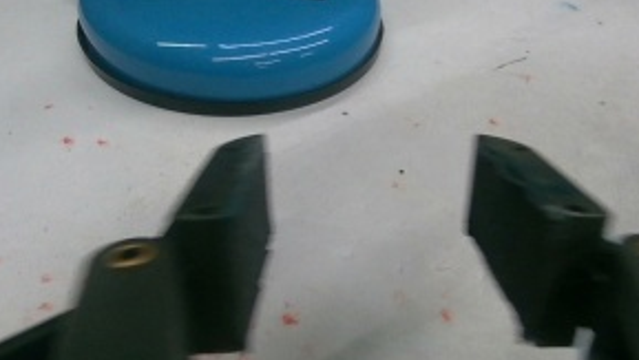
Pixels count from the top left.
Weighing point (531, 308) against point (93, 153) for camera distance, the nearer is point (531, 308).
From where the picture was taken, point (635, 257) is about 2.8 inches away.
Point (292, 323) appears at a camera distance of 5.3 inches.
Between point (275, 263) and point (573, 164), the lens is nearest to point (275, 263).
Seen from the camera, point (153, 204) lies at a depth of 6.4 inches.
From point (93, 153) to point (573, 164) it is 7.2 inches.
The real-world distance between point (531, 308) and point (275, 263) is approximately 3.3 inches.
